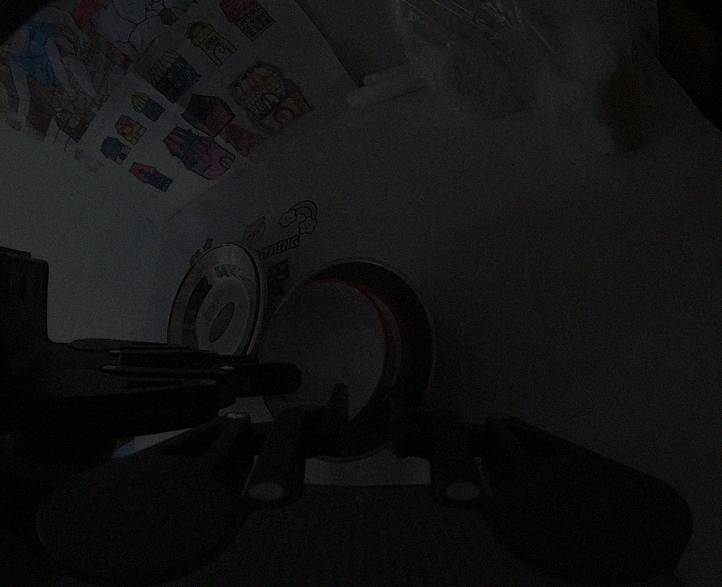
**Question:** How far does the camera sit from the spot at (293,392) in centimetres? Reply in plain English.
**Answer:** The z-distance from the camera to the spot at (293,392) is 17.8 cm.

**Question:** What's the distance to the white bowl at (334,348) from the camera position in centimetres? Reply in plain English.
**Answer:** The distance from the camera to the white bowl at (334,348) is 19.0 cm.

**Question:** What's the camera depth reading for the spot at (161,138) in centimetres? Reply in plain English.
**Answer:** From the viewpoint of this photo, the spot at (161,138) is 36.3 cm away.

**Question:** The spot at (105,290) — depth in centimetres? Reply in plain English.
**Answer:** In this image, the depth of the spot at (105,290) is roughly 79.7 cm.

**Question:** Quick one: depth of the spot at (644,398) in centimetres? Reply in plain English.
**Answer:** The camera is separated from the spot at (644,398) by 14.2 cm.

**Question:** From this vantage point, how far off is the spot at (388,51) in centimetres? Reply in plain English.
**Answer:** The camera is separated from the spot at (388,51) by 28.5 cm.

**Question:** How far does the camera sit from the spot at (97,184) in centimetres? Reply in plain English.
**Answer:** The camera is separated from the spot at (97,184) by 41.0 cm.

